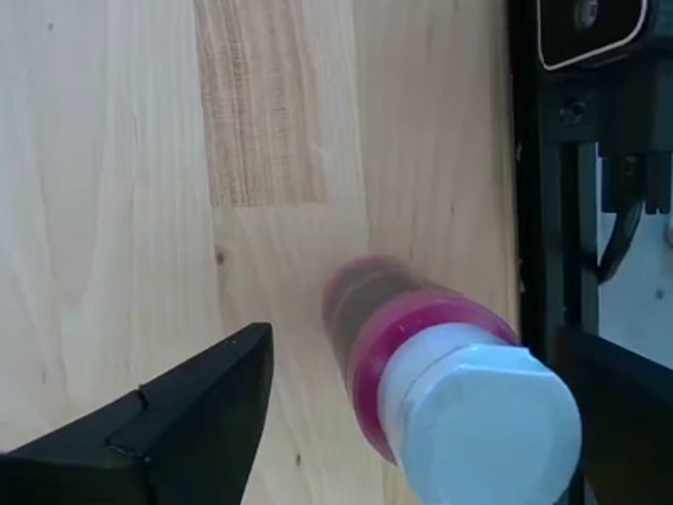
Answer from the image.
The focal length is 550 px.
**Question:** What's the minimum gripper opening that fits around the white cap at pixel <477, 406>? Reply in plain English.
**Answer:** My estimate is 1.3 inches.

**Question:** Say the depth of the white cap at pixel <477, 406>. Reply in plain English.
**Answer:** Looks like 3.0 inches.

